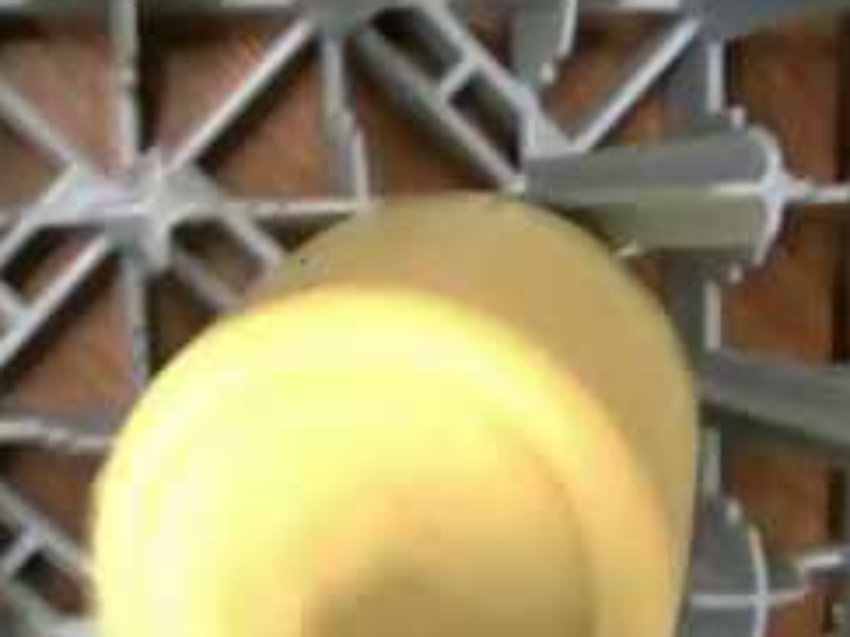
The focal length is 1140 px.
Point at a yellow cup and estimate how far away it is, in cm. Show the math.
Location: (397, 488)
Opposite edges: (140, 406), (681, 588)
Size in pixels = sqrt((681 - 140)^2 + (588 - 406)^2) = 571 px
Physical size ≈ 5.4 cm
Depth = focal length * physical size / size in pixels = 1140 * 5.4 / 571 = 10.8 cm
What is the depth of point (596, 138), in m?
0.214
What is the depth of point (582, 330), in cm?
12.1
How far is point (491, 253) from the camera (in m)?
0.134
